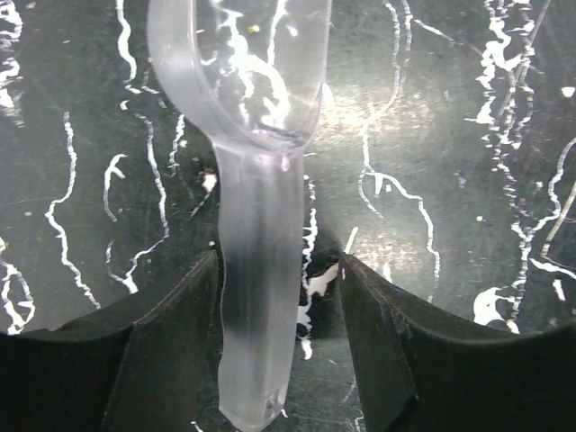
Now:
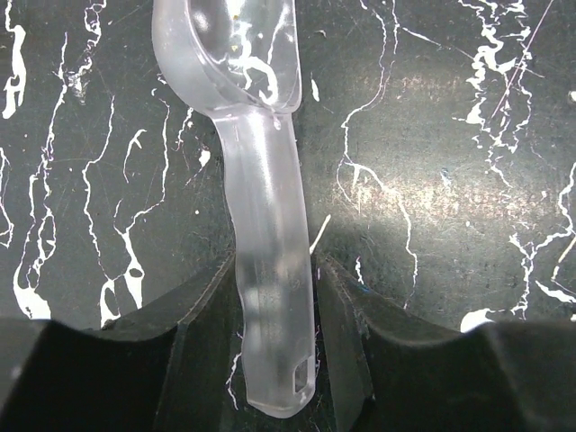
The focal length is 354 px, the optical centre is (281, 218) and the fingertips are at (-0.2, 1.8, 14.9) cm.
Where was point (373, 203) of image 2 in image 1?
[397, 210]
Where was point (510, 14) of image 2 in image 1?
[516, 6]
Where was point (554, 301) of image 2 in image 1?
[543, 272]
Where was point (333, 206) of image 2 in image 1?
[358, 218]
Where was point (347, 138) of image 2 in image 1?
[367, 146]
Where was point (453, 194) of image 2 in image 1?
[466, 193]
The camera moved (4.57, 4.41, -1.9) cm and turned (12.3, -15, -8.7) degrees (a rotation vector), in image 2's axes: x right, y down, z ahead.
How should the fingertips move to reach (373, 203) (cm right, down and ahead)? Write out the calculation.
In image 1: (397, 210)
Lens distortion: small
Corrected for the turn = (397, 210) rotated by (-12.3, 15, 8.7) degrees = (510, 320)
Shift in x = 510 - 373 = 137 px
Pixels from centre = 510 - 281 = 229 px
Depth = (focal length * move right - pixels from centre * move ahead) / shift = (354 * 4.57 - 229 * (-1.9)) / 137 = (1617.78 - (-435.1)) / 137 = 2052.88 / 137 = 15.0 cm
Right of the camera = (x - centre x) * depth / focal length = (373 - 281) * 15.0 / 354 = 3.9 cm
Down from the camera = (y - centre y) * depth / focal length = (203 - 218) * 15.0 / 354 = -0.6 cm
Offset = (right, down, depth) - fingertips = (3.9, -0.6, 15.0) - (-0.2, 1.8, 14.9) = (4.1, -2.4, 0.1) cm
Between the fingers? no
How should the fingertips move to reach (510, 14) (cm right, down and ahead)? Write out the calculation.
In image 1: (516, 6)
Lens distortion: small
Corrected for the turn = (516, 6) rotated by (-12.3, 15, 8.7) degrees = (676, 109)
Shift in x = 676 - 510 = 166 px
Pixels from centre = 676 - 281 = 395 px
Depth = (focal length * move right - pixels from centre * move ahead) / shift = (354 * 4.57 - 395 * (-1.9)) / 166 = (1617.78 - (-750.5)) / 166 = 2368.28 / 166 = 14.3 cm
Right of the camera ~ 9.4 cm
Down from the camera ~ -8.4 cm
Offset = (right, down, depth) - fingertips = (9.4, -8.4, 14.3) - (-0.2, 1.8, 14.9) = (9.6, -10.2, -0.6) cm
Between the fingers? no
